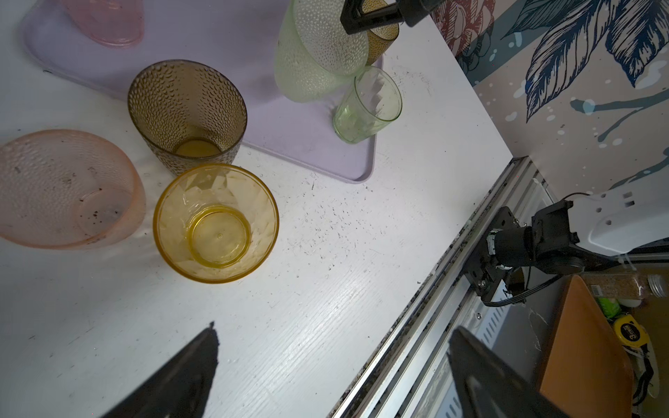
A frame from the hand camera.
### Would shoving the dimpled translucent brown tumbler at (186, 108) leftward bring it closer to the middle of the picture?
No.

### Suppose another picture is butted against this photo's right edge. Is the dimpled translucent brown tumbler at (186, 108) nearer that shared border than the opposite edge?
No.

